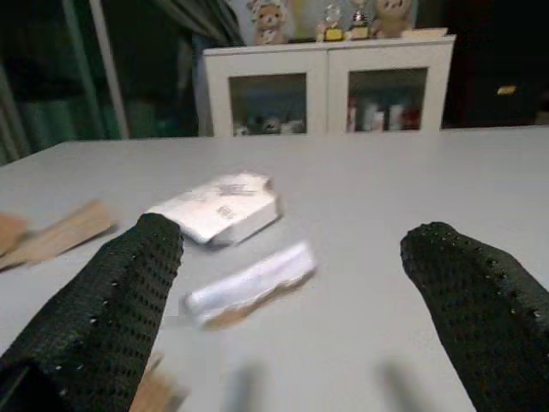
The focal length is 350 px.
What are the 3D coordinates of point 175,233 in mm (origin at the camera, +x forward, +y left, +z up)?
(99, 28, -9)

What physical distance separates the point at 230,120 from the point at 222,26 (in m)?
0.437

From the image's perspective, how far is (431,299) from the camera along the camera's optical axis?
3.61 inches

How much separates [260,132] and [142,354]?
3.546 ft

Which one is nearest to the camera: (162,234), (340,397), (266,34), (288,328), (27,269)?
(162,234)

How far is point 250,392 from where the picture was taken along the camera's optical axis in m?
0.182

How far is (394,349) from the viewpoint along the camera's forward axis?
201 millimetres

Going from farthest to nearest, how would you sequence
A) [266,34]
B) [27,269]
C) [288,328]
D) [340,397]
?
[266,34], [27,269], [288,328], [340,397]

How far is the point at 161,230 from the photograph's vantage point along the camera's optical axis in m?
0.091

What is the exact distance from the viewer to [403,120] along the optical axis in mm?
1109

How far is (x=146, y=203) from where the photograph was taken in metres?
0.432

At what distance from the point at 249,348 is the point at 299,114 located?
957 mm

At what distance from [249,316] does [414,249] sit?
16.1 centimetres

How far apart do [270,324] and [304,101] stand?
933 millimetres

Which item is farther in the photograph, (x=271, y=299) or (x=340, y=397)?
(x=271, y=299)

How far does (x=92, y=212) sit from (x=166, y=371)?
0.222 metres

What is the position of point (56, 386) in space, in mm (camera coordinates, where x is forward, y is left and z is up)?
(53, 33, -29)

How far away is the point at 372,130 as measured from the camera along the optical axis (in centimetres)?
112.4

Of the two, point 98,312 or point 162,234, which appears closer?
point 98,312

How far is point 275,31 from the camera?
3.956 feet

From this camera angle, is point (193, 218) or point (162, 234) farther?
point (193, 218)

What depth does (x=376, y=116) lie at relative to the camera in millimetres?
1104

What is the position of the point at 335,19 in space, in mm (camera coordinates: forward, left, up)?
(1208, -229, 644)
